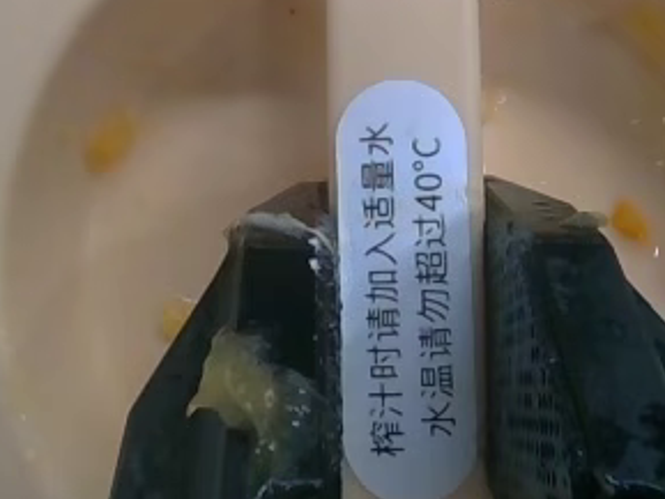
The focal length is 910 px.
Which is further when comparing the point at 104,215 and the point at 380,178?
the point at 104,215

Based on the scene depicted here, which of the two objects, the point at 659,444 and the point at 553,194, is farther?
the point at 553,194

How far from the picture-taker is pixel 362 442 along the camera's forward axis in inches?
3.47

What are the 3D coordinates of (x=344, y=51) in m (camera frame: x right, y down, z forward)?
(0.001, -0.022, 0.099)

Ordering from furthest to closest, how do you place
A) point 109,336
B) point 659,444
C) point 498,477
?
point 109,336 > point 498,477 > point 659,444

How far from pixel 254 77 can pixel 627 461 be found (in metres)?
0.07

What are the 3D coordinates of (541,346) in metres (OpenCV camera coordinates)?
(0.016, 0.007, 0.072)

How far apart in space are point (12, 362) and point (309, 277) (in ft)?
0.14

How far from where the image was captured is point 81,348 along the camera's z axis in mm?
111

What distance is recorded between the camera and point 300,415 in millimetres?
67

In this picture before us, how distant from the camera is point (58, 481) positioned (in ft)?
0.33

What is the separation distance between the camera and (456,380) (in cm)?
8.9

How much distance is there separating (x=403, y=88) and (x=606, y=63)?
1.47 inches

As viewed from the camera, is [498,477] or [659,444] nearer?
[659,444]

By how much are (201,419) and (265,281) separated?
0.02 metres

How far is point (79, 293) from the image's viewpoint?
0.11 meters

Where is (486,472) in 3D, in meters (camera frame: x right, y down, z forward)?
(0.015, 0.021, 0.089)

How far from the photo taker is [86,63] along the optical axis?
0.11 meters

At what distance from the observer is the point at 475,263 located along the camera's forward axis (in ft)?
0.30

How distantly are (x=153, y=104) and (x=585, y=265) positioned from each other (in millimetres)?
63

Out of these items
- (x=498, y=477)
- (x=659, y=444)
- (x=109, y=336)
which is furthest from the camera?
(x=109, y=336)

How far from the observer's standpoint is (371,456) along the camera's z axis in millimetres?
88

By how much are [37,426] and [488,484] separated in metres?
0.05
